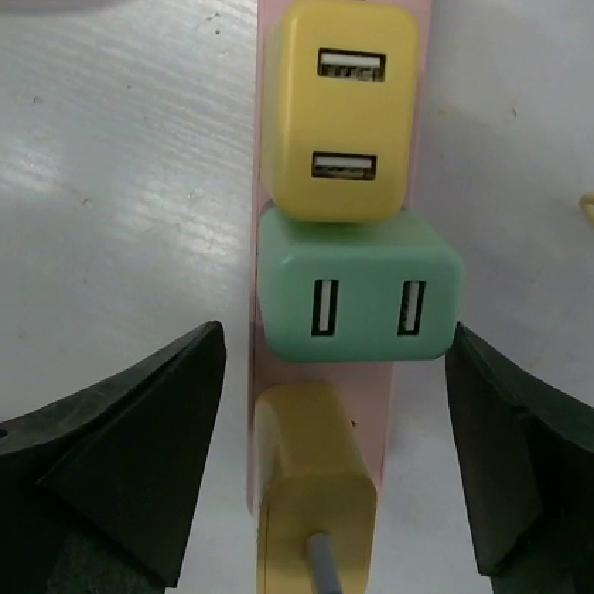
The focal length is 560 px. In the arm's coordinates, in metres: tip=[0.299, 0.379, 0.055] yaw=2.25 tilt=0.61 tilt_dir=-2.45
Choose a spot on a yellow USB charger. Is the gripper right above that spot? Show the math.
Yellow USB charger: pixel (344, 106)
Spot straight below the gripper: (338, 290)
Error right in the image: about 0.004 m
Error up in the image: about 0.059 m
Image right, in the arm's axes = (cos(yaw), sin(yaw)) = (cos(2.25), sin(2.25)) = (-0.628, 0.778)
Image up, in the arm's axes = (-sin(yaw), cos(yaw)) = (-0.778, -0.628)
Move = error right * image right + error up * image up = 0.004 * (-0.628, 0.778) + 0.059 * (-0.778, -0.628) = (-0.048, -0.034) m
New position = tip + move = (0.299, 0.379) + (-0.048, -0.034) = (0.251, 0.345) m
Length of the move = sqrt((-0.048)^2 + (-0.034)^2) = 0.059 m
Lined up (within 0.02 m)? 0.059 >= 0.02, so no
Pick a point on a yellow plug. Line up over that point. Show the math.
Yellow plug: pixel (313, 490)
Spot straight below the gripper: (338, 290)
Error right in the image: about -0.004 m
Error up in the image: about -0.025 m
Image right, in the arm's axes = (cos(yaw), sin(yaw)) = (cos(2.25), sin(2.25)) = (-0.628, 0.778)
Image up, in the arm's axes = (-sin(yaw), cos(yaw)) = (-0.778, -0.628)
Move = error right * image right + error up * image up = -0.004 * (-0.628, 0.778) + (-0.025) * (-0.778, -0.628) = (0.022, 0.013) m
New position = tip + move = (0.299, 0.379) + (0.022, 0.013) = (0.321, 0.392) m
Length of the move = sqrt(0.022^2 + 0.013^2) = 0.026 m
Already lined up (within 0.02 m)? 0.026 >= 0.02, so no
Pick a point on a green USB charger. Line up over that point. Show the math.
Green USB charger: pixel (362, 303)
Spot straight below the gripper: (338, 290)
Error right in the image: about 0.008 m
Error up in the image: about 0.022 m, after correcting for the viewing angle (in raw pixels, the point is below the landing spot)
Image right, in the arm's axes = (cos(yaw), sin(yaw)) = (cos(2.25), sin(2.25)) = (-0.628, 0.778)
Image up, in the arm's axes = (-sin(yaw), cos(yaw)) = (-0.778, -0.628)
Move = error right * image right + error up * image up = 0.008 * (-0.628, 0.778) + 0.022 * (-0.778, -0.628) = (-0.022, -0.008) m
New position = tip + move = (0.299, 0.379) + (-0.022, -0.008) = (0.277, 0.371) m
Length of the move = sqrt((-0.022)^2 + (-0.008)^2) = 0.023 m
Already lined up (within 0.02 m)? 0.023 >= 0.02, so no
